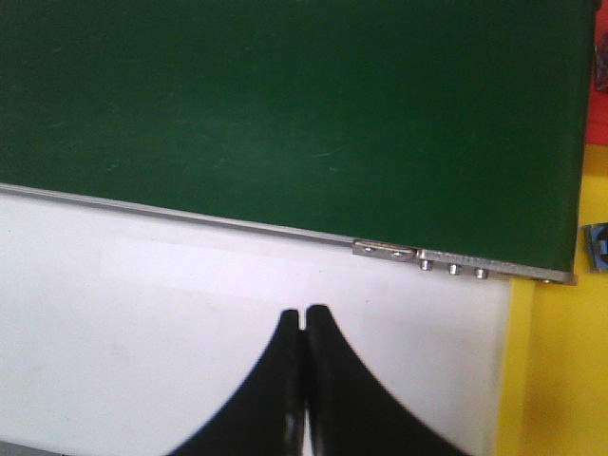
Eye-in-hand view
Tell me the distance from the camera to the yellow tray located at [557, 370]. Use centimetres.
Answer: 28.9 centimetres
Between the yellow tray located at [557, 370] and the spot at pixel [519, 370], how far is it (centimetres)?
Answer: 3.8 centimetres
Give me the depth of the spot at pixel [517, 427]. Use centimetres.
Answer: 26.5 centimetres
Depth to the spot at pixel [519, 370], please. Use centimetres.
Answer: 27.0 centimetres
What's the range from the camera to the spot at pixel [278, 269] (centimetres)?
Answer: 31.5 centimetres
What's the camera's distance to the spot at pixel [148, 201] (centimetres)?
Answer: 25.5 centimetres
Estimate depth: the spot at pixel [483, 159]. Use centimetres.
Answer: 24.4 centimetres
